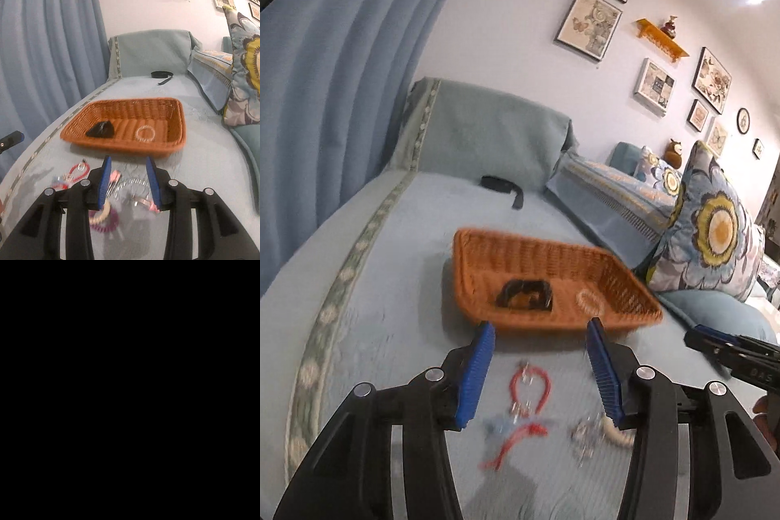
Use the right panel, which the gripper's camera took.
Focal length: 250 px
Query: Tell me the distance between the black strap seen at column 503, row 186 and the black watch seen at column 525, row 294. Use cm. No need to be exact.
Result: That's roughly 80 cm.
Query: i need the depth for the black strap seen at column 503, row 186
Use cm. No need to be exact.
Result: The depth is 104 cm.
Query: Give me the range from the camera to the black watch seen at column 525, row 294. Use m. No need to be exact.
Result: Around 0.32 m.
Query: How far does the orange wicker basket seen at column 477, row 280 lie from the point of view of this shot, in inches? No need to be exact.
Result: About 14 in.
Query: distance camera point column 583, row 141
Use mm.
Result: Roughly 1340 mm from the viewpoint.
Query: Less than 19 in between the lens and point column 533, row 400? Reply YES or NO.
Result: YES.
